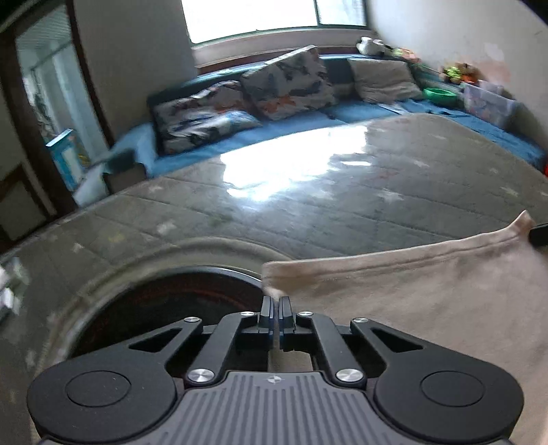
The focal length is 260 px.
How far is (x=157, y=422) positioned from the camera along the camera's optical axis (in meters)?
0.042

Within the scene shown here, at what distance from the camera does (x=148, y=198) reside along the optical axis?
13.08 inches

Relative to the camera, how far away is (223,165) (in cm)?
36.1

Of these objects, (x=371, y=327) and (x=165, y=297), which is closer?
(x=371, y=327)

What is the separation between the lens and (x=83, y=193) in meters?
2.119

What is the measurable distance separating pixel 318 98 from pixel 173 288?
1.776 metres

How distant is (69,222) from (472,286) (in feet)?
1.831

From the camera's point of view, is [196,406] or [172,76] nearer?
[196,406]

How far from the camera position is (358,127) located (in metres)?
0.407

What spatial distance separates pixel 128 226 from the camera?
0.947 feet

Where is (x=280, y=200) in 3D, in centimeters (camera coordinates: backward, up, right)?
(-27.3, 4.4, 0.5)

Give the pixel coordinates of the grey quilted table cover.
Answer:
(343, 212)

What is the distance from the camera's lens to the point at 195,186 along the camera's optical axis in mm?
329

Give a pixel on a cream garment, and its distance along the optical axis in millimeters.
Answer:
(428,291), 156 millimeters

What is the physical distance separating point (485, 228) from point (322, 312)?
193mm

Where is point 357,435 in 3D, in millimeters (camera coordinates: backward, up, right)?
(-41, -42, 18)

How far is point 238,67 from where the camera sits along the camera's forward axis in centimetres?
160.8

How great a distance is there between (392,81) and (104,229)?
7.186ft

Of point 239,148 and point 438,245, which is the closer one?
point 438,245
